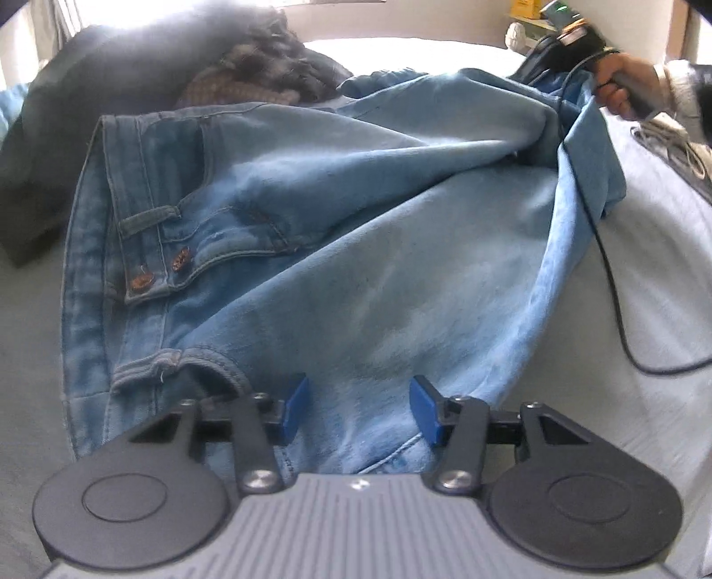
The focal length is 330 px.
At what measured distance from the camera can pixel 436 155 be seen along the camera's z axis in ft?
0.736

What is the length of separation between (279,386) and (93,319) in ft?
0.445

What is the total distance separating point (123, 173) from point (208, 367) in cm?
19.5

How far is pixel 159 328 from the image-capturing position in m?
0.172

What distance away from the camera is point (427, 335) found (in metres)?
0.169

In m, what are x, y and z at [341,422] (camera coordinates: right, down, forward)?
(-0.009, 0.057, 0.152)

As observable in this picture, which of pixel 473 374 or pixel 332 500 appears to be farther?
pixel 473 374

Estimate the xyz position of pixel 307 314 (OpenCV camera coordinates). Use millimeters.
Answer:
(-26, 5, 167)

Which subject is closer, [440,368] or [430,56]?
[440,368]

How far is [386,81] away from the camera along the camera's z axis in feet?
1.135

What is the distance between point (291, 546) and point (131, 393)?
14.7cm

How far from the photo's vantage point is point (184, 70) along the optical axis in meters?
0.285

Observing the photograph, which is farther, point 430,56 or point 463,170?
point 430,56

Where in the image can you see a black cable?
[610,285]

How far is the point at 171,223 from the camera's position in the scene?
216 mm

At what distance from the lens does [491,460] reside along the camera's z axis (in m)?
0.145

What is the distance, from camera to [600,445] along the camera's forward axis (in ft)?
0.204

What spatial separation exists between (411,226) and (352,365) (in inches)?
3.57
